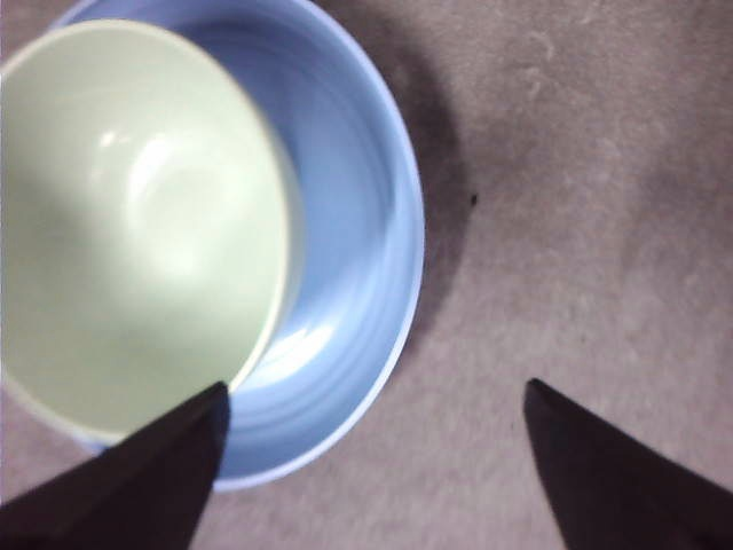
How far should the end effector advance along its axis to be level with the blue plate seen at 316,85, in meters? Approx. 0.106 meters.
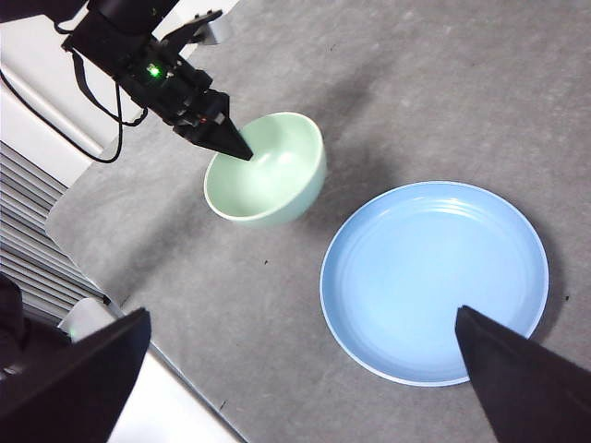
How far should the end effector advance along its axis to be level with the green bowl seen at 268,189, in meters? Approx. 0.341 meters.
